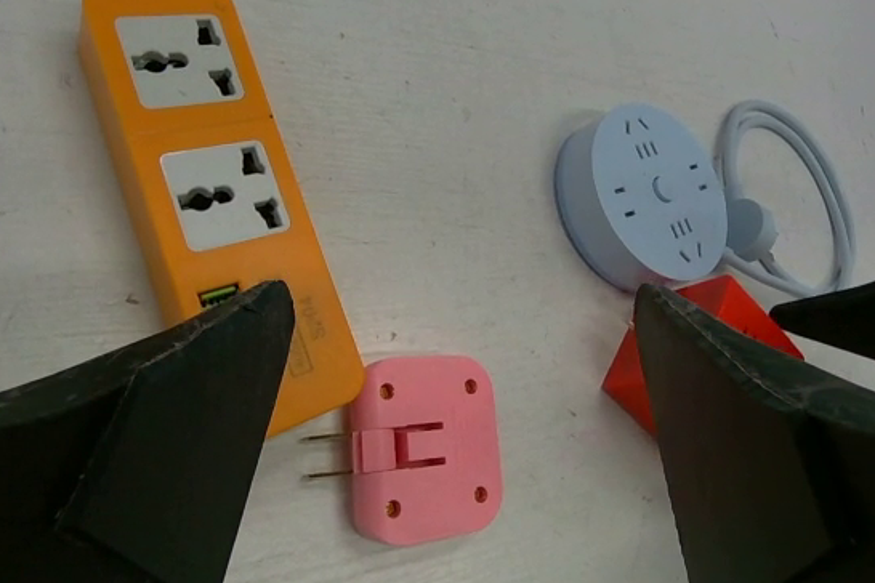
Sorting the image centre and the orange power strip at pixel [207, 175] by x ascending, which comes first, the centre or the object?
=> The object.
Which way should the wrist shift in the image, right or left, to go from hovering above the pink flat plug at pixel [423, 446] to hovering above the orange power strip at pixel [207, 175]?
=> Left.
